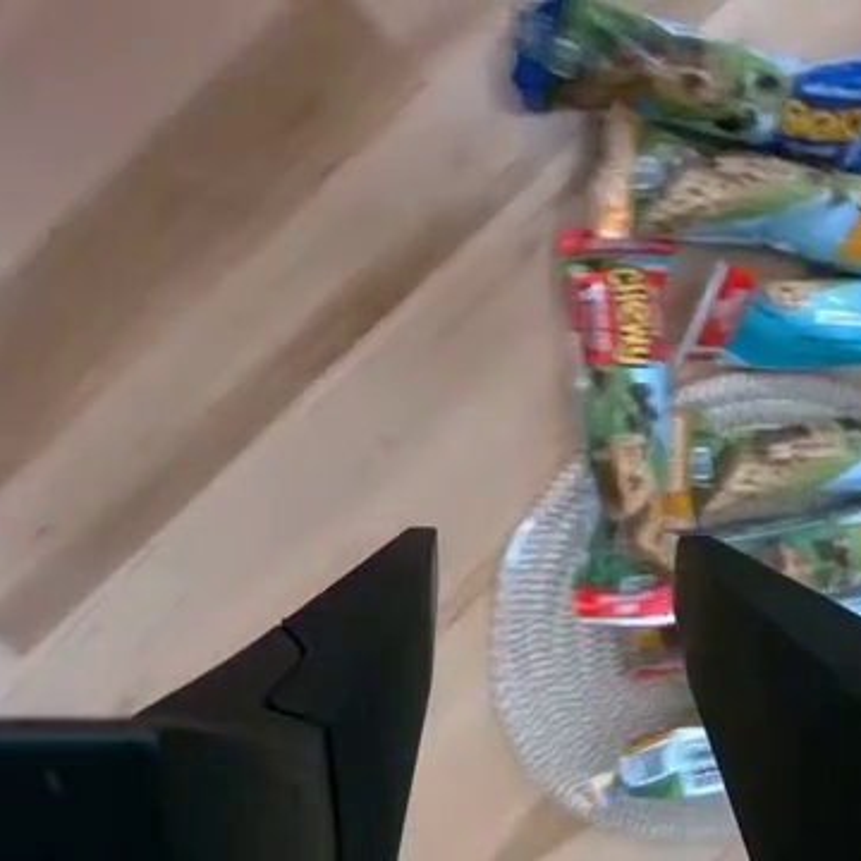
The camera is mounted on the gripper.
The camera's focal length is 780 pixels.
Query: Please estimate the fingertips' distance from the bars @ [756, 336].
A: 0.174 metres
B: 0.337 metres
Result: A
